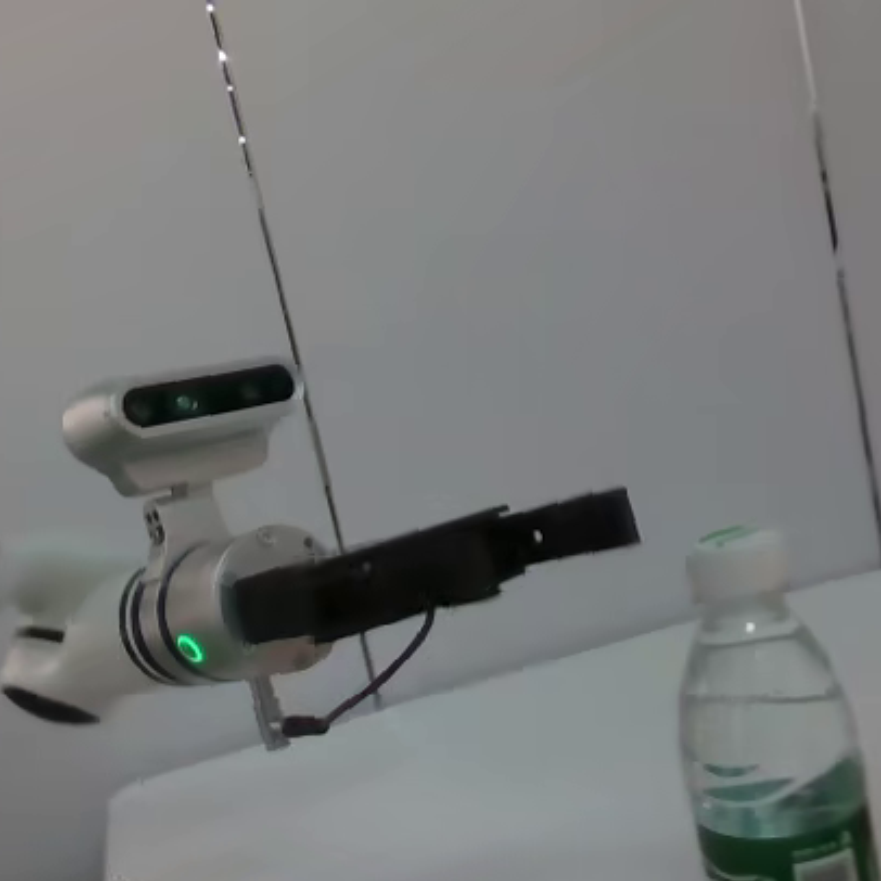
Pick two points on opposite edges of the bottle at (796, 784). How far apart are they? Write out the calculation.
Real span ≈ 5.7 cm
Opposite edges: (692, 802), (863, 773)
Span in the image = √((863 − 692)² + (802 − 773)²) = 173 px
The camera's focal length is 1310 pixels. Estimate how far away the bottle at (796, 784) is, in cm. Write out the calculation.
Depth = focal length × real span ÷ span in the image = 1310 × 5.7 ÷ 173 = 43.2 cm
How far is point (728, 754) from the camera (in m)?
0.440
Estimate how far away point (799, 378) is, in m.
0.979
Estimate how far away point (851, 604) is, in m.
0.929
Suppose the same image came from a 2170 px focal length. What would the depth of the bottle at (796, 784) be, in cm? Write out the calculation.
Depth = focal length × real span ÷ span in the image = 2170 × 5.7 ÷ 173 = 71.5 cm
